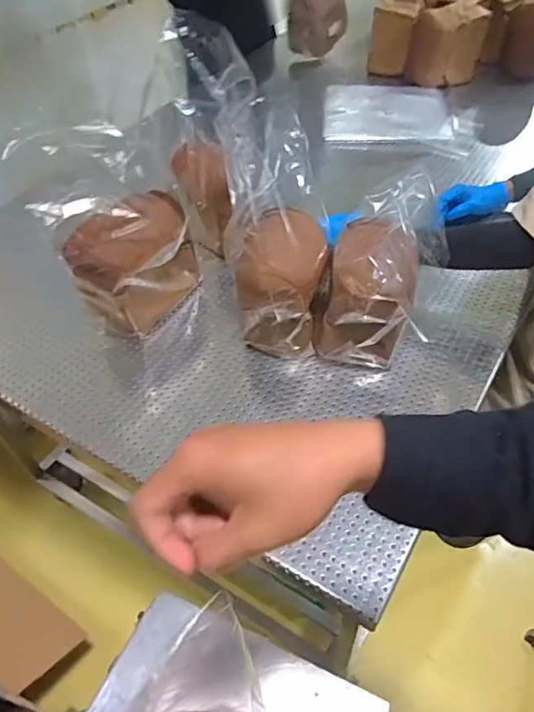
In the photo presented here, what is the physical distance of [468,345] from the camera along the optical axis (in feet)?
2.834

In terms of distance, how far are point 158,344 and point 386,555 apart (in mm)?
516

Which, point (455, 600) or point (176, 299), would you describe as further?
point (455, 600)

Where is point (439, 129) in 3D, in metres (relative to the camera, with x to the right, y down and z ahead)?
(0.431, -0.563, 1.319)

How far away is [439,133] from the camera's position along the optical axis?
1.310 m

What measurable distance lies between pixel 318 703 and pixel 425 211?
679 mm

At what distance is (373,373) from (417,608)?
0.846 m

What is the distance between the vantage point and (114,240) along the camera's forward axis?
0.824m

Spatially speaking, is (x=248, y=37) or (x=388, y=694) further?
(x=248, y=37)

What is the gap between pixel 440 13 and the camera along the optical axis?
4.673 ft

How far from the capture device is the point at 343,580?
63.0 cm

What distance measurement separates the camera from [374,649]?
4.305 ft

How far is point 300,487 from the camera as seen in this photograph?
263mm

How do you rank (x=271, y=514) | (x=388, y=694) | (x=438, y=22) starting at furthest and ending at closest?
(x=438, y=22), (x=388, y=694), (x=271, y=514)

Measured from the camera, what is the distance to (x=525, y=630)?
127.0cm

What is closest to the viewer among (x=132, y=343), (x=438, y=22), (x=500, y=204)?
(x=132, y=343)

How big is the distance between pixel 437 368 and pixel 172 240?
480mm

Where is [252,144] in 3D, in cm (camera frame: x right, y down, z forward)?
(-2.0, -30.3, 77.6)

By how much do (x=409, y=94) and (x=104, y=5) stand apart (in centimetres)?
121.8

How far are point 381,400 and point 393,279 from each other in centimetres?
20.3

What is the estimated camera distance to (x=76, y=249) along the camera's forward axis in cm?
79.7

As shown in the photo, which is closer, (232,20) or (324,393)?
(324,393)

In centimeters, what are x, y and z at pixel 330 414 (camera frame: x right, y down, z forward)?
(9.7, 8.9, 79.8)
